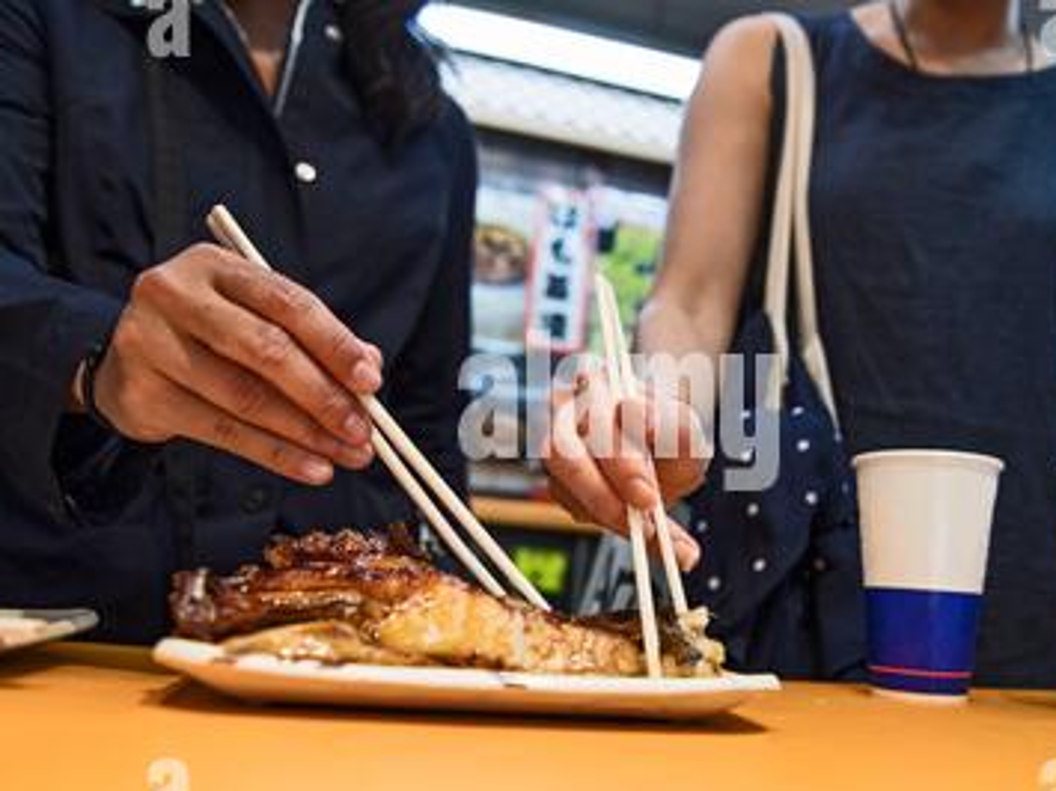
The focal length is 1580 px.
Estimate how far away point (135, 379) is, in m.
0.58
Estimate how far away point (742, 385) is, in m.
0.89
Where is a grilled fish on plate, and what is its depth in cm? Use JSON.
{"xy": [426, 640], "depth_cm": 55.0}
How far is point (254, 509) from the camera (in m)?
0.78
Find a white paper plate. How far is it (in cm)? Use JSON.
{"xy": [459, 688], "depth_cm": 51.6}
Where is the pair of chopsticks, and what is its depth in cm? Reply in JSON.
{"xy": [411, 465], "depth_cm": 60.2}
